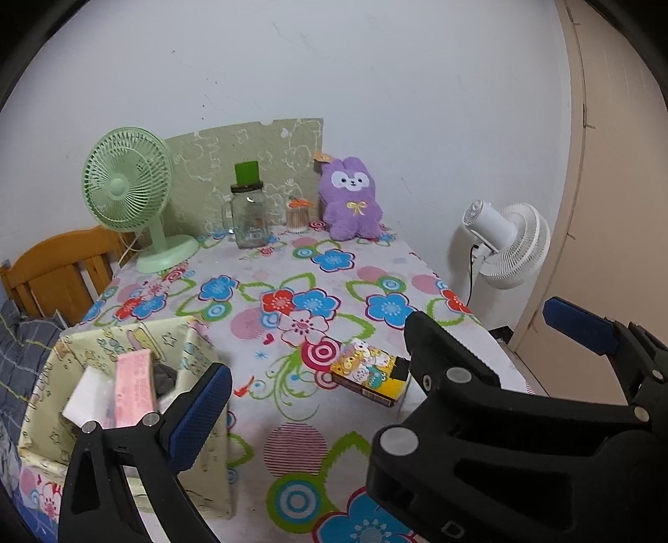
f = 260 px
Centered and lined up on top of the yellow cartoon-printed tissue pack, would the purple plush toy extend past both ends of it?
yes

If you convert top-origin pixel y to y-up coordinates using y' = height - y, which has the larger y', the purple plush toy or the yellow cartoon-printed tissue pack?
the purple plush toy

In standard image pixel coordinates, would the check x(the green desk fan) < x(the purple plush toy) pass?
yes

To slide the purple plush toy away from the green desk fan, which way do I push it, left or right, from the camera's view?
right

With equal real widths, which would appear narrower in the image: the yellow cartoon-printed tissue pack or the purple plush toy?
the purple plush toy

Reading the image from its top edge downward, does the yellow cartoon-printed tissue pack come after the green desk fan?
yes

